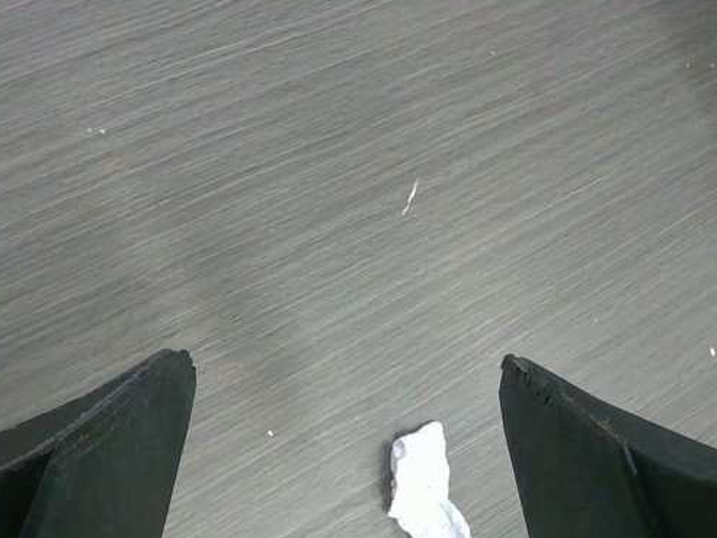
Query: distance from camera to pixel 319,66?
Result: The depth is 34.1 centimeters.
Query: Tell me: pixel 271,102 or pixel 122,505, which is nearer the camera?
Result: It looks like pixel 122,505 is nearer.
Query: i need the depth for pixel 517,29
Result: 37.7 centimeters, roughly.
Query: Identify whichever of pixel 215,364 and pixel 518,425 lies farther from the camera.
Result: Probably pixel 215,364.
Query: Tell me the distance between pixel 215,364 and pixel 517,29.
Result: ~28.3 centimeters
Query: Looking at this photo, what's the depth of pixel 421,0?
Result: 36.2 centimeters.
Query: Distance, pixel 122,505 to pixel 421,0?
Result: I get 34.4 centimeters.
